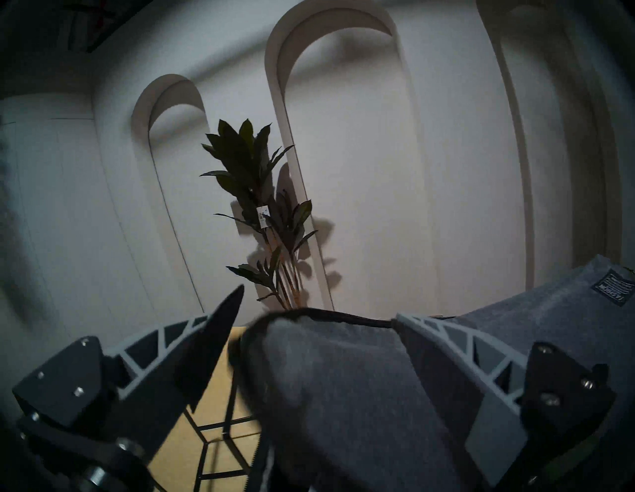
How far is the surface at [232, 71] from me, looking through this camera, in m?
I'd say 1.394 meters.

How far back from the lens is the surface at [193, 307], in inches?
Looks like 85.1 inches.

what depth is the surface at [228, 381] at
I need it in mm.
About 439 millimeters.

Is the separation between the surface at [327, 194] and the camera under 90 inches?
yes

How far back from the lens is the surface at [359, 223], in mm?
Roughly 1643 millimeters from the viewpoint.

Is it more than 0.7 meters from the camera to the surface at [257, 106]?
yes

